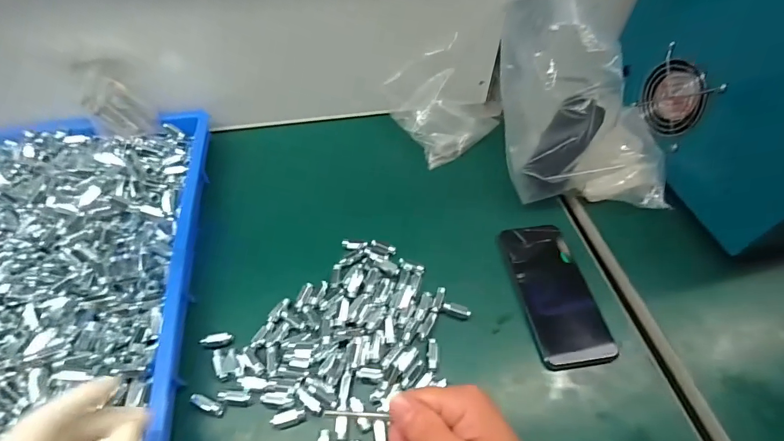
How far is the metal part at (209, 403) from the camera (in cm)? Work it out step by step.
Endpoints: (189, 397), (224, 412)
Real size ≈ 3.1 cm
Size in pixels = √((224 - 189)² + (412 - 397)²) = 38 px
Focal length ≈ 400 px
Distance = focal length · real size / size in pixels = 400 · 3.1 / 38 = 32.6 cm
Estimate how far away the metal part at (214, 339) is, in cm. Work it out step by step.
Endpoints: (198, 342), (234, 337)
Real size ≈ 3.4 cm
Size in pixels = √((234 - 198)² + (342 - 337)²) = 36 px
Distance = focal length · real size / size in pixels = 400 · 3.4 / 36 = 37.8 cm
